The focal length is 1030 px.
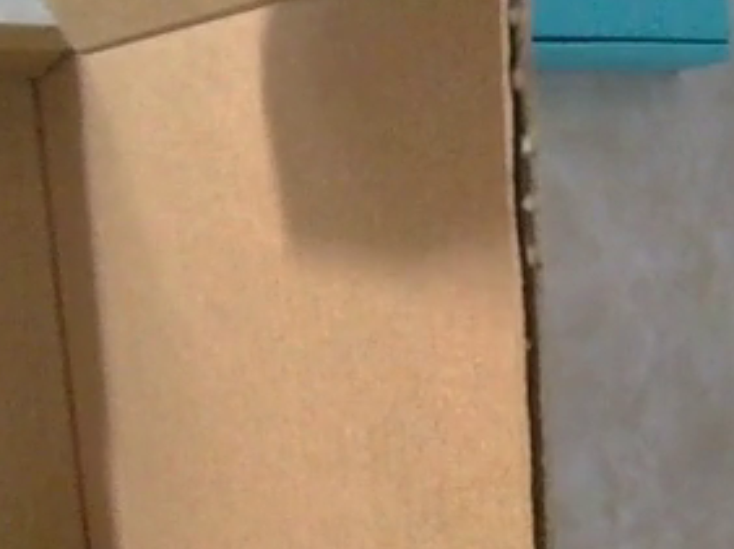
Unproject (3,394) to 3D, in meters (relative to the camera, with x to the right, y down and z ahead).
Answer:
(-0.090, 0.031, 0.272)

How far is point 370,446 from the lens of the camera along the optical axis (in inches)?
5.64

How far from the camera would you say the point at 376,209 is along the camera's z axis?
13.4 centimetres

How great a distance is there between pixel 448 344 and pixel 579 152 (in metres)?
0.25

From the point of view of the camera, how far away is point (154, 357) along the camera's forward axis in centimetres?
21.7

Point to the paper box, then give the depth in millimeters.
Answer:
(300, 355), 159 millimeters

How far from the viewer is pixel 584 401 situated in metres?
0.35

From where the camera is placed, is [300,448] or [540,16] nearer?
[300,448]

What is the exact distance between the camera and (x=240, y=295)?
0.17 m

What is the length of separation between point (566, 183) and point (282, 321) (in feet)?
0.71

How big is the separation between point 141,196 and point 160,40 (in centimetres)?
3.3

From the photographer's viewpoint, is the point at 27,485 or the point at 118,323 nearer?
the point at 118,323

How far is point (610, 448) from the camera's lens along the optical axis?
1.175 ft

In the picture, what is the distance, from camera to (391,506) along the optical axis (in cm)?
14.0

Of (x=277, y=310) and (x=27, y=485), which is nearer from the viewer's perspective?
(x=277, y=310)

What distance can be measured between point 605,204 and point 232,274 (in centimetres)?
21.7

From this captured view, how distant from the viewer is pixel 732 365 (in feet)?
1.25

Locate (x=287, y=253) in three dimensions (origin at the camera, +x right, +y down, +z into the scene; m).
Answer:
(-0.011, -0.003, 0.159)
